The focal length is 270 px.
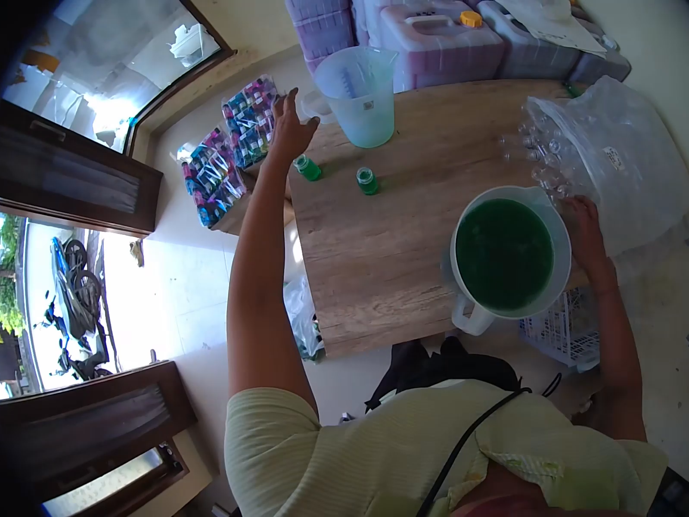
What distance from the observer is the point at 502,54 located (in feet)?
1.444

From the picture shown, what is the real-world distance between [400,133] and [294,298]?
714 millimetres

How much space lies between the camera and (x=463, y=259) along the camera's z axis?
0.352 metres

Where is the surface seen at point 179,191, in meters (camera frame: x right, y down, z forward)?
(-1.248, -0.501, 1.662)

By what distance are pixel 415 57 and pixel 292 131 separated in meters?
0.373

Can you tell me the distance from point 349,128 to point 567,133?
0.511m

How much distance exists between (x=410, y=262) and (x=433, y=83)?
485 mm

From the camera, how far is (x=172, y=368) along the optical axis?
4.791 feet

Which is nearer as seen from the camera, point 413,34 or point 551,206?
point 551,206

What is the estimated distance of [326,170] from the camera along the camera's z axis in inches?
24.27

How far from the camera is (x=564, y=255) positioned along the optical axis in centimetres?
26.9

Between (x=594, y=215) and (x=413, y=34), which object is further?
(x=413, y=34)

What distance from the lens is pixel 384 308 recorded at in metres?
0.558

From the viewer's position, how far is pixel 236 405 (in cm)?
19.2

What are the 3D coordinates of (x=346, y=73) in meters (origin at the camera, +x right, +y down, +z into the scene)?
(-0.008, -0.390, 0.463)

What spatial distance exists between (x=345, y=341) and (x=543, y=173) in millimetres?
607

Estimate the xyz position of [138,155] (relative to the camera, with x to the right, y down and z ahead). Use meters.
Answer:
(-1.840, -0.901, 1.682)

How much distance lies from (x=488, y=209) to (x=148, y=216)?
2260 mm

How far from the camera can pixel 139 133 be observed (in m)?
1.587

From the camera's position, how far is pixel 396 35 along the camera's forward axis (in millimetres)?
458
